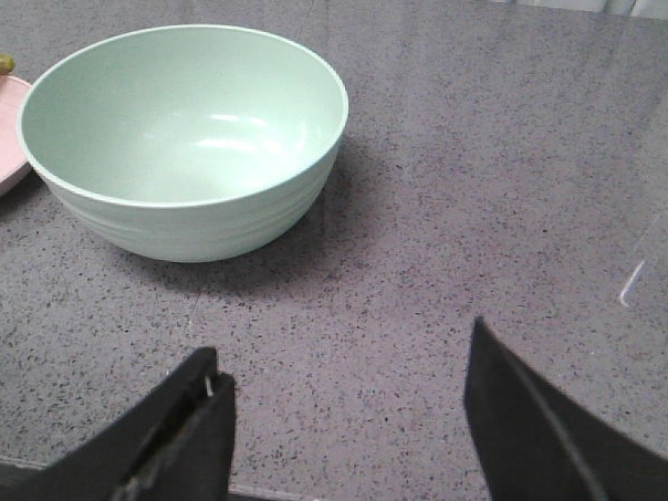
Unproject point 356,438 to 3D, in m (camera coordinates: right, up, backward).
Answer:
(0.012, -0.101, -0.298)

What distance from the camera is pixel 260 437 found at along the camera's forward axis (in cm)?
29.6

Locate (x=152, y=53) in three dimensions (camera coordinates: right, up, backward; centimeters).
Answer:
(-13.4, 14.5, -40.0)

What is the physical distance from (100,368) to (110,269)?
7.6cm

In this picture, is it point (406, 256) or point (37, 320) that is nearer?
point (37, 320)

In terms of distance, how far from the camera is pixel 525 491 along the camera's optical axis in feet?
0.281

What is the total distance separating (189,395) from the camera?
0.092m

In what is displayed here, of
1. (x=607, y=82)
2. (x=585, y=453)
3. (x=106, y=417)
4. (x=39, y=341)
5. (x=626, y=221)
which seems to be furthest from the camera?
(x=607, y=82)

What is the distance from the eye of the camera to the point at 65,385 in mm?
311

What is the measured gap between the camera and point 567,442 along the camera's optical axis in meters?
0.075

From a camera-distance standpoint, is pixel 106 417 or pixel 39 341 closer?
pixel 106 417

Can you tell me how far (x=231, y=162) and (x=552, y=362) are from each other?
0.891 ft

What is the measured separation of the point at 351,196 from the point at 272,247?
0.266 feet

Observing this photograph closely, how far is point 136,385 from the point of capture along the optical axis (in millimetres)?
312

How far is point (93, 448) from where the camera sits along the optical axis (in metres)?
0.077

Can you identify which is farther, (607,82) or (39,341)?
(607,82)

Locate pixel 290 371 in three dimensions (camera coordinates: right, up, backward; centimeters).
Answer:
(-2.6, -7.1, -32.3)

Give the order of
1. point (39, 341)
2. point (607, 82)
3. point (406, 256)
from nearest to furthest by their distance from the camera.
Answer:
point (39, 341), point (406, 256), point (607, 82)

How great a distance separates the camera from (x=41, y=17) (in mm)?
600

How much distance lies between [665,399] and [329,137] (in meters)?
0.258

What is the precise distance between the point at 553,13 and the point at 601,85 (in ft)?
0.545

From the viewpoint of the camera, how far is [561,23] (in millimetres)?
656

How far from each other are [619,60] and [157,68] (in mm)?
494
